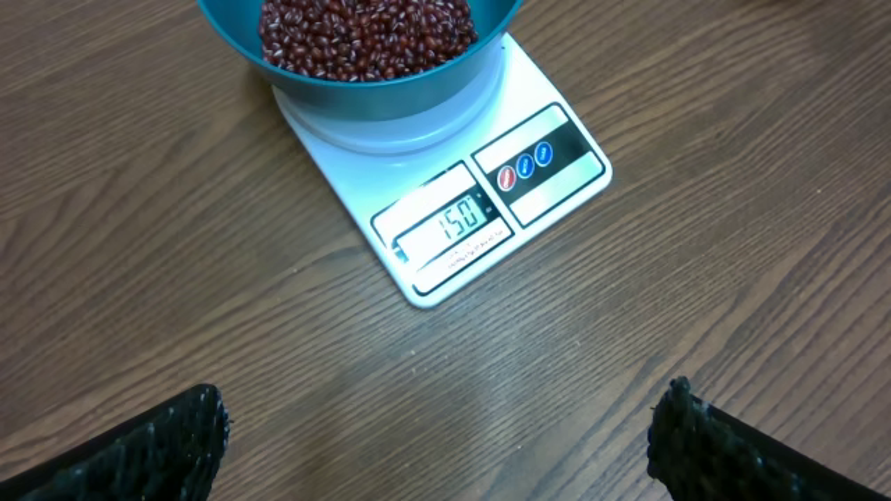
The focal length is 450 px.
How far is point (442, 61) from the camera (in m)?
0.26
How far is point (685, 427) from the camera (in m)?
0.09
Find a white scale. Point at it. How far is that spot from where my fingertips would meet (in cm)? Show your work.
Where the fingertips would meet: pixel (442, 411), depth ≈ 9.5 cm
White scale: pixel (455, 178), depth ≈ 27.1 cm
Forward = object depth - fingertip depth = 27.1 - 9.5 = 17.6 cm
Right of the fingertips ≈ 0.6 cm
Down from the fingertips ≈ -7.7 cm
Total distance = sqrt(forward^2 + right^2 + down^2) = sqrt(17.6^2 + 0.6^2 + (-7.7)^2) = 19.2 cm
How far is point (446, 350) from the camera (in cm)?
26.7
